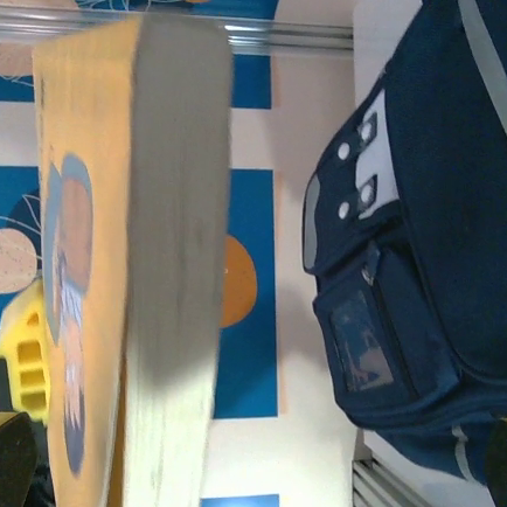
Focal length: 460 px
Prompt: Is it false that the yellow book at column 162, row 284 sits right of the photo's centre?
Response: yes

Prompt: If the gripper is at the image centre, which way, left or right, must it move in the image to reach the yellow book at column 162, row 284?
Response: left

